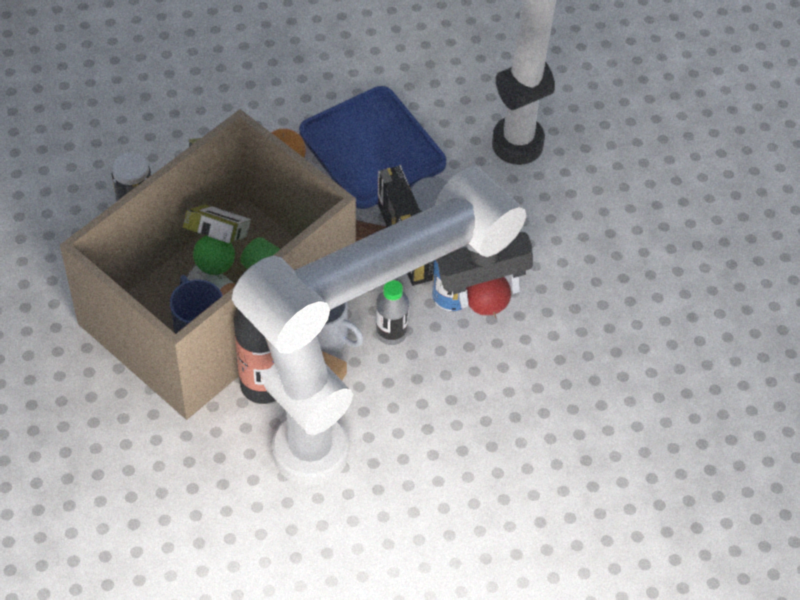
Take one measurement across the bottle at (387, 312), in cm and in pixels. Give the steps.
Real span ≈ 4.9 cm
Opposite edges: (376, 312), (407, 312)
Span in pixels = 407 - 376 = 31 px
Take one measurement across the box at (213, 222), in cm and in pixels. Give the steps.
Real span ≈ 10.4 cm
Opposite edges: (186, 213), (246, 233)
Span in pixels = √((246 - 186)² + (233 - 213)²) = 63 px
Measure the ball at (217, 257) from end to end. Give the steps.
Real span ≈ 6.4 cm
Opposite edges: (194, 251), (232, 262)
Span in pixels = √((232 - 194)² + (262 - 251)²) = 40 px
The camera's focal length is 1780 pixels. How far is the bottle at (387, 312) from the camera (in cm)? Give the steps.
Distance = focal length · real span / span in pixels = 1780 · 4.9 / 31 = 281.4 cm
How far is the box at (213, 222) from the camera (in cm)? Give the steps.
Distance = focal length · real span / span in pixels = 1780 · 10.4 / 63 = 293.8 cm
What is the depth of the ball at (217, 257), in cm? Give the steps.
Distance = focal length · real span / span in pixels = 1780 · 6.4 / 40 = 284.8 cm
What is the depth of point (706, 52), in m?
3.261
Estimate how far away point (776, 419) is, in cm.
282.4
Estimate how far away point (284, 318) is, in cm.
232.3
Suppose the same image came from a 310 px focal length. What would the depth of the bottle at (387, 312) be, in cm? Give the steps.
Distance = focal length · real span / span in pixels = 310 · 4.9 / 31 = 49.0 cm
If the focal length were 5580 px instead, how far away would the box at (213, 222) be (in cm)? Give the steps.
Distance = focal length · real span / span in pixels = 5580 · 10.4 / 63 = 921.1 cm
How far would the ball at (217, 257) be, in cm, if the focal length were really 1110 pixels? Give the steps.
Distance = focal length · real span / span in pixels = 1110 · 6.4 / 40 = 177.6 cm
